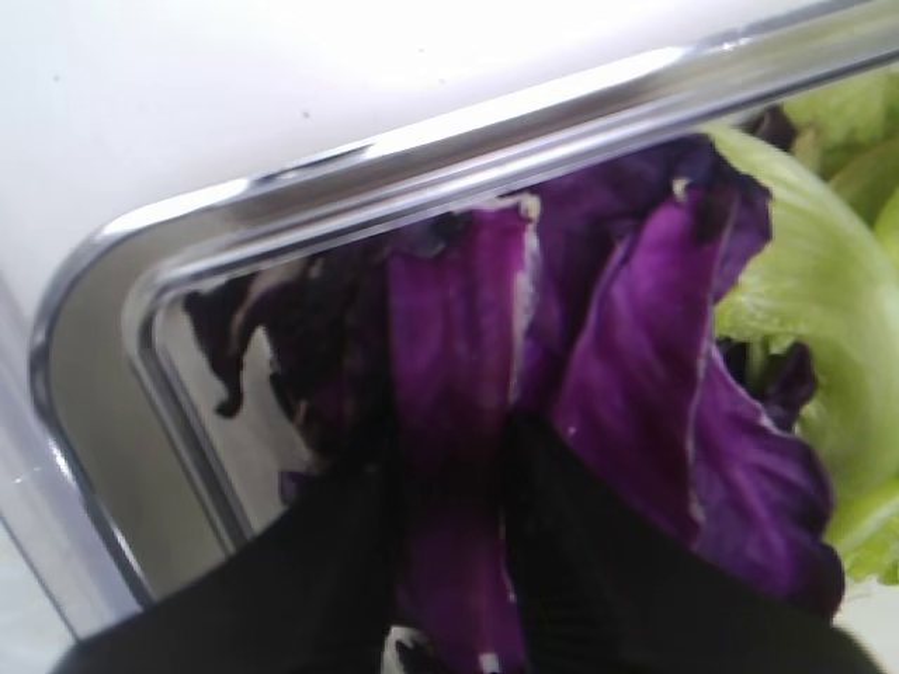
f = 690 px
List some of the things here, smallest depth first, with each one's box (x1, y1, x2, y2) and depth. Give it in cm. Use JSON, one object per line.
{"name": "purple cabbage leaf", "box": [389, 195, 535, 673], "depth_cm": 10.6}
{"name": "purple cabbage leaf", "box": [552, 146, 843, 616], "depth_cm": 11.4}
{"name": "green lettuce leaf", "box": [711, 128, 899, 507], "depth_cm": 12.2}
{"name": "green lettuce leaf", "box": [830, 135, 899, 225], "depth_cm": 12.6}
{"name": "green lettuce leaf", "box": [784, 66, 899, 178], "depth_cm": 13.4}
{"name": "green lettuce leaf", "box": [827, 479, 899, 586], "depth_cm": 14.0}

